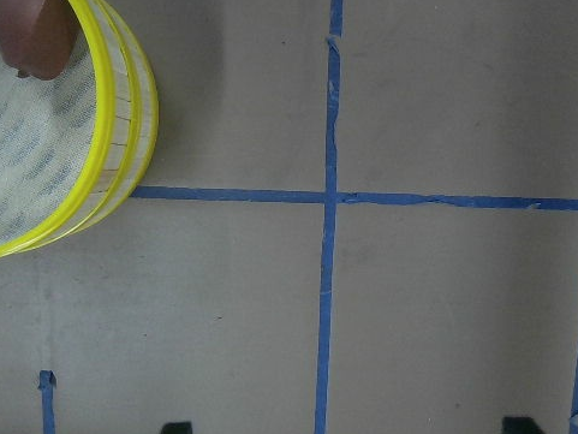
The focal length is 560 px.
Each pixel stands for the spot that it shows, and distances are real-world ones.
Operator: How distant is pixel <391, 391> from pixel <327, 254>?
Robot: about 5.5 in
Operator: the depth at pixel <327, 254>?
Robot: about 19.2 in
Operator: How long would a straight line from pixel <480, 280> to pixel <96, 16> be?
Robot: about 14.4 in
